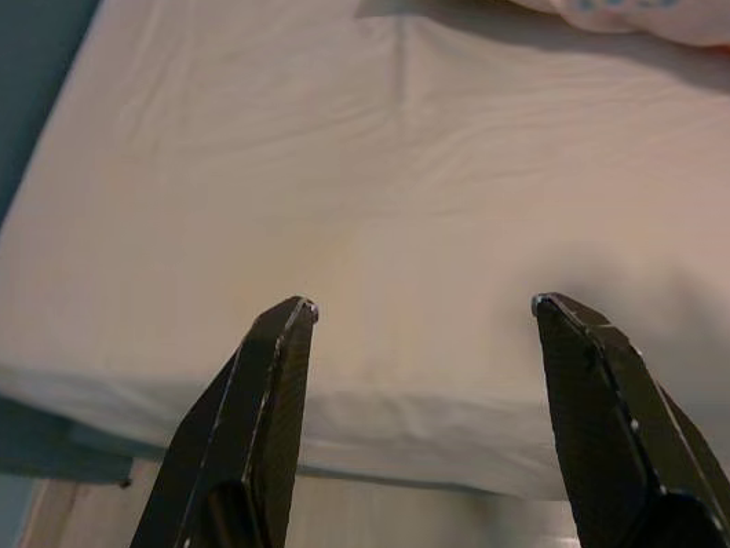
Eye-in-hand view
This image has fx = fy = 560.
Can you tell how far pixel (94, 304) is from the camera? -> approx. 46.9 centimetres
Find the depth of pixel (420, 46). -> approx. 51.1 centimetres
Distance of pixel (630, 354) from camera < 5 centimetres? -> nope
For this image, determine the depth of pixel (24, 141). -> approx. 57.7 centimetres
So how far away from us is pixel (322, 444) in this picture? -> approx. 43.3 centimetres
